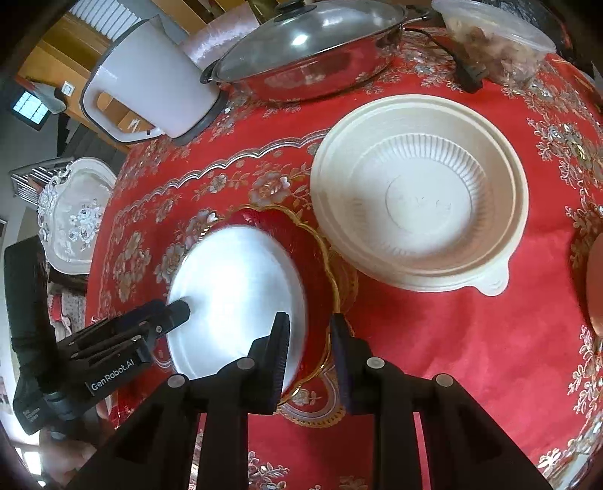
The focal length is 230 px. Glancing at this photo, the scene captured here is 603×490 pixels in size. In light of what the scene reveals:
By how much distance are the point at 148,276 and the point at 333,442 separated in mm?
314

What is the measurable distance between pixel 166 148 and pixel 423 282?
0.512 meters

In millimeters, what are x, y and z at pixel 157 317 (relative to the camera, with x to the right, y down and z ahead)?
(-112, 43, 143)

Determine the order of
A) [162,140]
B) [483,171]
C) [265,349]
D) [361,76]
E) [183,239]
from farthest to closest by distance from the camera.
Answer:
[162,140] > [183,239] > [361,76] > [483,171] > [265,349]

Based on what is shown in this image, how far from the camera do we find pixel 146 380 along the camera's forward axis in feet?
0.789

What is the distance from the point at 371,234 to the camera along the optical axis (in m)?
0.166

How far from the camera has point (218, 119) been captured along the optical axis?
1.041 feet

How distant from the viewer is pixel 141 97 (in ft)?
0.735

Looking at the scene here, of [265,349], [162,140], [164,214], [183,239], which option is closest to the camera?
[265,349]

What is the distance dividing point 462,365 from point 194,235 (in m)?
0.295

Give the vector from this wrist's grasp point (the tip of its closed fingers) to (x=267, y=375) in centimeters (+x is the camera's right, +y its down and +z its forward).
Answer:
(-1.6, 0.6, -5.2)

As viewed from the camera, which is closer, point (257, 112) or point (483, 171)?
point (483, 171)

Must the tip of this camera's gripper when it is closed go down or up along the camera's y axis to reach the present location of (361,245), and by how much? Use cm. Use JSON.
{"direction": "up", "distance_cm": 4.5}

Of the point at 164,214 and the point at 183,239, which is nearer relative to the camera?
the point at 183,239

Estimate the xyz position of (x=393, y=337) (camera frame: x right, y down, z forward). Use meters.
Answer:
(0.060, 0.054, 0.147)

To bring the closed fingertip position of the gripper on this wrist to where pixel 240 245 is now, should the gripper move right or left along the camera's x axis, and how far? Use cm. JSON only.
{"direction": "left", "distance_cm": 4.7}

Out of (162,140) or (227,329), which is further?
(162,140)

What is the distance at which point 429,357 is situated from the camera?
0.134m

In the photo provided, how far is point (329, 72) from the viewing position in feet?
0.578

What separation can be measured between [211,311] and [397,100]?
22.4cm

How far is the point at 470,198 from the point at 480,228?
2.8 cm

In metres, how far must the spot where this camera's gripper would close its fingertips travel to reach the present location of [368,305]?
0.053

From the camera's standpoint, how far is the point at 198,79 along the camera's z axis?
0.859ft

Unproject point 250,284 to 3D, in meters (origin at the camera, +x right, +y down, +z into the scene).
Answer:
(-0.042, 0.019, 0.167)

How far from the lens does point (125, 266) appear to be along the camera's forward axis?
32.6cm

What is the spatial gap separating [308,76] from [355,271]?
196 millimetres

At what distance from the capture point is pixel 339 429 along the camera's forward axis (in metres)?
0.142
